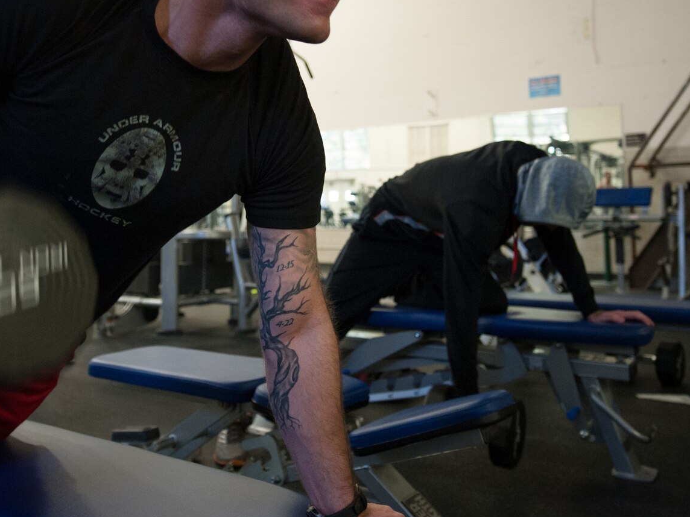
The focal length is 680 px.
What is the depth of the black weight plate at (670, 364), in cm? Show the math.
Opposite edges: (670, 341), (670, 387)
Real size ≈ 21.2 cm
Apparent size = 387 − 341 = 46 px
Depth = focal length × real size ÷ apparent size = 680 × 21.2 ÷ 46 = 313.4 cm
